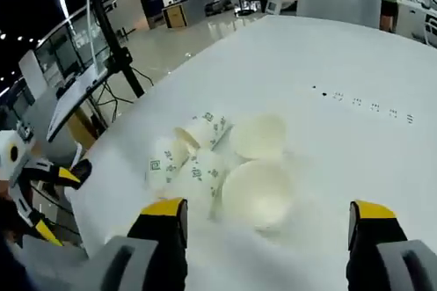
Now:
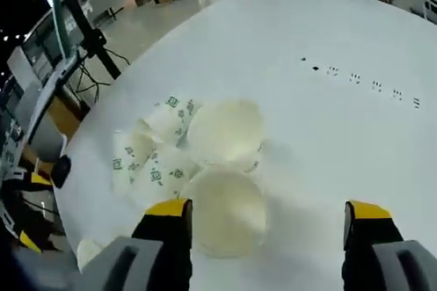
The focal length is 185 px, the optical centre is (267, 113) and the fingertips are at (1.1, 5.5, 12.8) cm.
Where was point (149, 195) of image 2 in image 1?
[188, 190]
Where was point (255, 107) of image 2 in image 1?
[279, 120]
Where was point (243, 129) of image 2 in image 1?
[272, 136]
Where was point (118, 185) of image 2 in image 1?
[154, 183]
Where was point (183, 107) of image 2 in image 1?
[217, 122]
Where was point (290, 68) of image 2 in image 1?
[303, 93]
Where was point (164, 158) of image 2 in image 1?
[203, 160]
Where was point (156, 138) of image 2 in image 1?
[195, 144]
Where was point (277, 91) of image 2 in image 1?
[292, 113]
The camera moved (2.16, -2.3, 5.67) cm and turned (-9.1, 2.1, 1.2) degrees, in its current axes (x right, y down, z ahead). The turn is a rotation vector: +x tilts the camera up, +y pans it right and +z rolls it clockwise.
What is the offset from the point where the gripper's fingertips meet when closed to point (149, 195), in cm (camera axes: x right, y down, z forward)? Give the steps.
Match in image 1: (188, 190)
Lens distortion: too large to triangulate
Estimated depth ~ 14.6 cm
Right of the camera ~ -12.0 cm
Down from the camera ~ 8.3 cm
From the fingertips = (right, down, depth) - fingertips = (-12.0, 8.3, 14.6) - (1.1, 5.5, 12.8) = (-13.1, 2.8, 1.8) cm
Would closing now pinch that exact spot? no
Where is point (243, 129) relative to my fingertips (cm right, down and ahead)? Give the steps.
Match in image 1: (272, 136)
Lens distortion: small
With the camera's turn undone = (272, 136) rotated by (9.1, -2.1, -1.2) degrees = (265, 106)
Parallax in y = 106 - 129 = -23 px
Pixels from centre = 106 - 113 = -7 px
Depth = (focal length * move down - pixels from centre * move ahead) / parallax = (185 * (-2.3) - (-7) * 5.67) / (-23) = (-425.5 - (-39.69)) / (-23) = -385.81 / (-23) = 16.8 cm
Right of the camera = (x - centre x) * depth / focal length = (243 - 267) * 16.8 / 185 = -2.2 cm
Down from the camera = (y - centre y) * depth / focal length = (129 - 113) * 16.8 / 185 = 1.5 cm
From the fingertips = (right, down, depth) - fingertips = (-2.2, 1.5, 16.8) - (1.1, 5.5, 12.8) = (-3.3, -4.0, 4.0) cm
Would closing now pinch that exact spot? no
